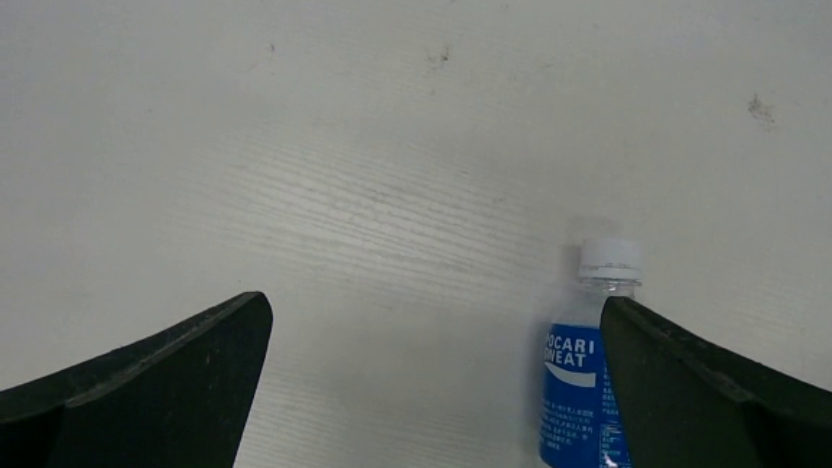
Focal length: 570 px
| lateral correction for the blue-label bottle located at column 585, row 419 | right |
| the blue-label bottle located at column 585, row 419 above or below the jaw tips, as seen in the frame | below |
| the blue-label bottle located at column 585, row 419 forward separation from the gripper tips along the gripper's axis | 1.9 centimetres |
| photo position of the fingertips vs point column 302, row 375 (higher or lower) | higher |
